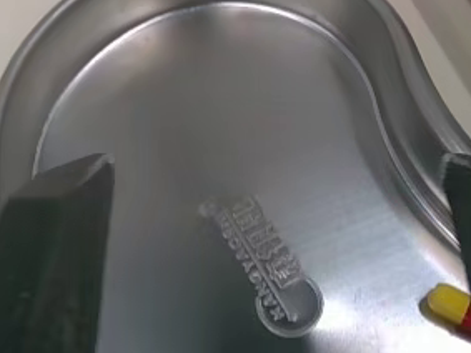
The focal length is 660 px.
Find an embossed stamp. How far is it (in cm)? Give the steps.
Pixel: (262, 265)
Edges: (233, 202), (304, 332)
Size in the image = sqrt((304 - 233)^2 + (332 - 202)^2) = 148 px
Real size ≈ 3.5 cm
Depth = focal length * real size / size in the image = 660 * 3.5 / 148 = 15.6 cm
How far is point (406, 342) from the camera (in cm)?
14.1
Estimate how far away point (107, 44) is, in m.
0.181
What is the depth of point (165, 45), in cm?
18.7
